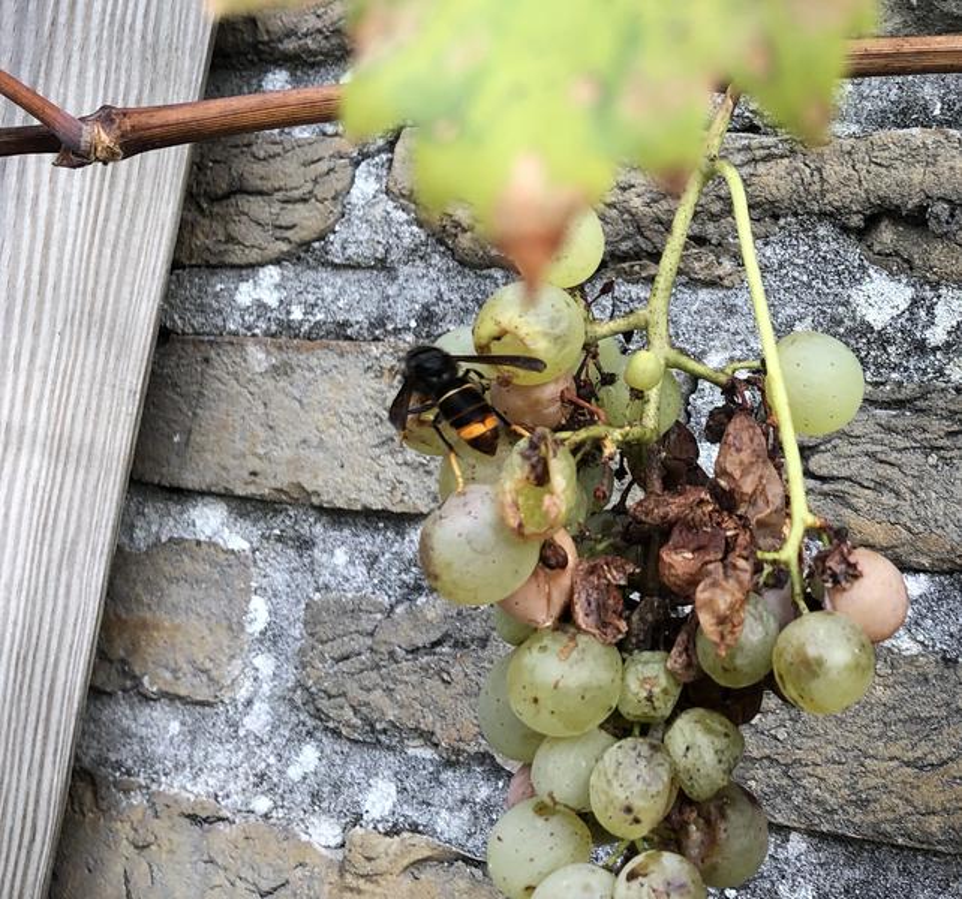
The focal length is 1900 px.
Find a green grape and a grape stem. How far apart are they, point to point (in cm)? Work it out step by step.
Green grape: at (474, 550), depth ≈ 30.5 cm
Grape stem: at (772, 388), depth ≈ 31.2 cm
Offset across the image ≈ 5.6 cm
Depth offset = 31.2 − 30.5 = 0.7 cm
Total distance = √(offset across the image² + depth offset²) = √(5.6² + 0.7²) = 5.6 cm
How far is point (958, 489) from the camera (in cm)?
44.4
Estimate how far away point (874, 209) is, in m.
0.46
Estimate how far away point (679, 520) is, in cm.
31.1
